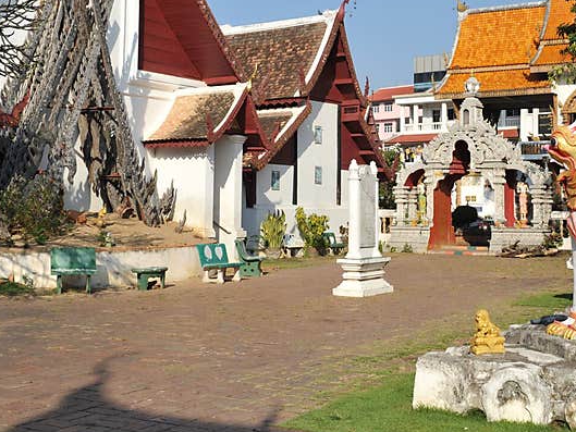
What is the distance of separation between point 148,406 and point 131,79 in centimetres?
1435

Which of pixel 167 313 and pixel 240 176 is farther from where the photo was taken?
pixel 240 176

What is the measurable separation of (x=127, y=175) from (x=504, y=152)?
13795 mm

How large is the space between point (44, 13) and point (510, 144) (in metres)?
16.3

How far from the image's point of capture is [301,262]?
22.9 m

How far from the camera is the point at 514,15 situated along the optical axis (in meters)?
38.9

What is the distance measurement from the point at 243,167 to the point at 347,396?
16.1 metres

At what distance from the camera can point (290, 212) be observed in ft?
83.4

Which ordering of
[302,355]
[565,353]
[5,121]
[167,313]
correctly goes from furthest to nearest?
[5,121], [167,313], [302,355], [565,353]

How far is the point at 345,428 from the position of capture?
5.67 meters

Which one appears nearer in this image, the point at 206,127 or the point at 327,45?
the point at 206,127

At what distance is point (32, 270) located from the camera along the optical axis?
15078 mm

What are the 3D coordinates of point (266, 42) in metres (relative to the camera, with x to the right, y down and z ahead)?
(-0.73, -5.81, 27.94)

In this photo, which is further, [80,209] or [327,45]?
[327,45]

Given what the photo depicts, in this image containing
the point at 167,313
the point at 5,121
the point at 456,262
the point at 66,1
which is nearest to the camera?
the point at 167,313

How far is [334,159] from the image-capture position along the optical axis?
27.7m

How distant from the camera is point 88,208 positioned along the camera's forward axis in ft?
62.9

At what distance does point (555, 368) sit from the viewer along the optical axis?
5.56 meters

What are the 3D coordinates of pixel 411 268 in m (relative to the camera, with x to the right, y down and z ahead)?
(3.18, 1.35, 21.56)

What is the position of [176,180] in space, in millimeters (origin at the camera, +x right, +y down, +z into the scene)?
(-2635, -864, 20142)

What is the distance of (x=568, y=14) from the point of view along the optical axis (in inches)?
1441

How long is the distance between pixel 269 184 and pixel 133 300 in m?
11.0

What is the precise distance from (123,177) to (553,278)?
982cm
